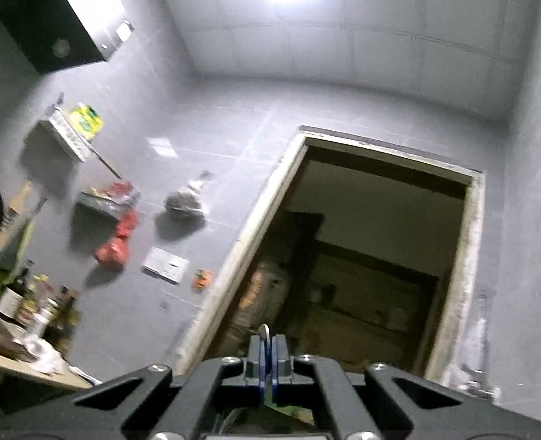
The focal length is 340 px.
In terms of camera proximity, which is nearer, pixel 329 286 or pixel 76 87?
pixel 76 87

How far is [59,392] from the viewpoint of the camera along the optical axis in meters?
0.835

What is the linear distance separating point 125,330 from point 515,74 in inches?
71.19

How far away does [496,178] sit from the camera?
1075 mm

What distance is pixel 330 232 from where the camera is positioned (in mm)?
2362

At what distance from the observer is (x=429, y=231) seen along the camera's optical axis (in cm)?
188.6

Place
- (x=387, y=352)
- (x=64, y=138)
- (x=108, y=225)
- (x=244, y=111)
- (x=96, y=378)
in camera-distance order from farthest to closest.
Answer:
(x=387, y=352) > (x=244, y=111) > (x=108, y=225) > (x=64, y=138) > (x=96, y=378)

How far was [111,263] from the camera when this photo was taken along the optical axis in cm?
118.1

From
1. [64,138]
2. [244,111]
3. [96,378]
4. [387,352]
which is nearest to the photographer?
[96,378]

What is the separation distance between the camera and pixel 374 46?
4.153 feet

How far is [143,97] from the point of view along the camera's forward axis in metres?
1.500

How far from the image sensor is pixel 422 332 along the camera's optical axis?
6.316ft

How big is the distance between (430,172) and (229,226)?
0.800 m

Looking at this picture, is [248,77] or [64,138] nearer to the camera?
[64,138]

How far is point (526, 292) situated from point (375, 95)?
1108 mm

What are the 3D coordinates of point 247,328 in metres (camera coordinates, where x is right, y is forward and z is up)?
(-0.130, 1.772, -0.598)

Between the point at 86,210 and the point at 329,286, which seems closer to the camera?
the point at 86,210

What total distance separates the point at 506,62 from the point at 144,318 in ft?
5.578

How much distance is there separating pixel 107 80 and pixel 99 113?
0.513 feet

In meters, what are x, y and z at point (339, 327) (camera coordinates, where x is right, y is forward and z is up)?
(0.474, 2.146, -0.716)

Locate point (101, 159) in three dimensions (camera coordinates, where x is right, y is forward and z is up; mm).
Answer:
(-715, 1281, 277)

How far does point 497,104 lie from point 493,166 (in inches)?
12.79

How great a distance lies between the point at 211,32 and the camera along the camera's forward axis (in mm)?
1531
